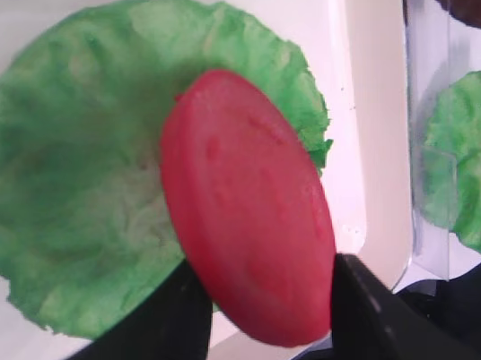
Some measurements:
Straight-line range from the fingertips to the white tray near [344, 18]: five inches.
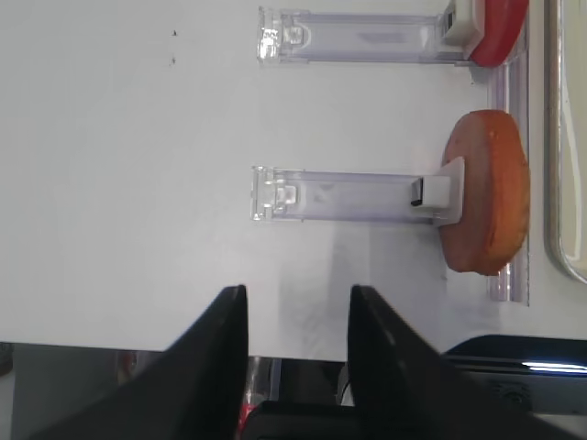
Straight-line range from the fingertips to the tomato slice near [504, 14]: nine inches.
